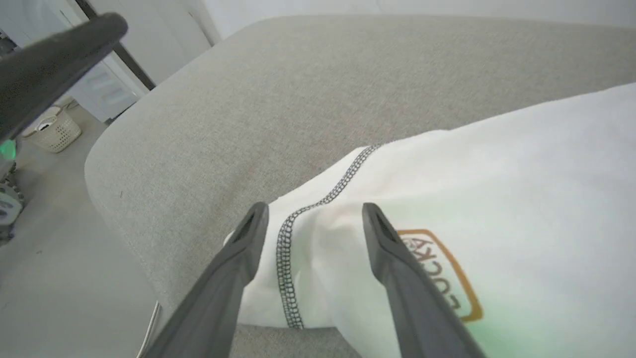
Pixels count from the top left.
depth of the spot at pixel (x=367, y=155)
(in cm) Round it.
17 cm
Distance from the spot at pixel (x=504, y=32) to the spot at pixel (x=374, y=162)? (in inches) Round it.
9 in
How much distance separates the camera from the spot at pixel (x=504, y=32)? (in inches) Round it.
10 in
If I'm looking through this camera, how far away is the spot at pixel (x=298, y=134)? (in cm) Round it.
21 cm
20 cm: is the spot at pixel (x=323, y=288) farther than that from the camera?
Nope
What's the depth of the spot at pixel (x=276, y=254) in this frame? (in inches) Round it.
5 in
